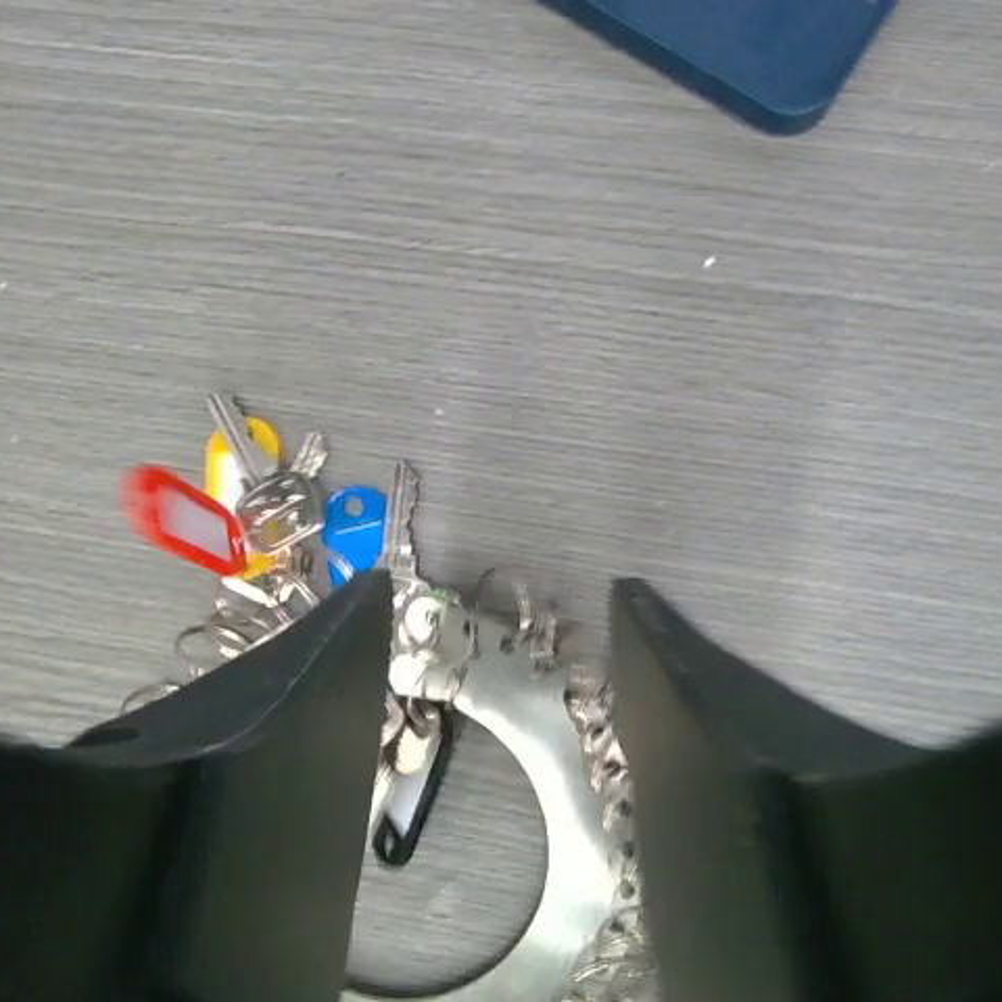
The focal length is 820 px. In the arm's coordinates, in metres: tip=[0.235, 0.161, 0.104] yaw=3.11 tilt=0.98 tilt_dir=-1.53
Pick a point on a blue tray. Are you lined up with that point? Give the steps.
Blue tray: pixel (773, 61)
Where the gripper would land if lowered straight down: (536, 594)
Offset right in the picture ~ 0.071 m
Offset up in the picture ~ 0.159 m
Picture right, in the arm's axes = (cos(yaw), sin(yaw)) = (cos(3.11), sin(3.11)) = (-1.000, 0.032)
Picture up, in the arm's axes = (-sin(yaw), cos(yaw)) = (-0.032, -1.000)
Move = offset right * picture right + offset up * picture up = 0.071 * (-1.000, 0.032) + 0.159 * (-0.032, -1.000) = (-0.076, -0.157) m
Goal = tip + move = (0.235, 0.161) + (-0.076, -0.157) = (0.159, 0.004) m
Distance to move = sqrt((-0.076)**2 + (-0.157)**2) = 0.174 m
Lined up (within 0.02 m)? 0.174 >= 0.02, so no
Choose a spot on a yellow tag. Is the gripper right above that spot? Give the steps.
Yellow tag: pixel (222, 468)
Where the gripper would land if lowered straight down: (536, 594)
Offset right in the picture ~ -0.095 m
Offset up in the picture ~ 0.037 m
Picture right, in the arm's axes = (cos(yaw), sin(yaw)) = (cos(3.11), sin(3.11)) = (-1.000, 0.032)
Picture up, in the arm's axes = (-sin(yaw), cos(yaw)) = (-0.032, -1.000)
Move = offset right * picture right + offset up * picture up = -0.095 * (-1.000, 0.032) + 0.037 * (-0.032, -1.000) = (0.094, -0.040) m
Goal = tip + move = (0.235, 0.161) + (0.094, -0.040) = (0.329, 0.121) m
Distance to move = sqrt(0.094**2 + (-0.040)**2) = 0.102 m
Lined up (within 0.02 m)? 0.102 >= 0.02, so no
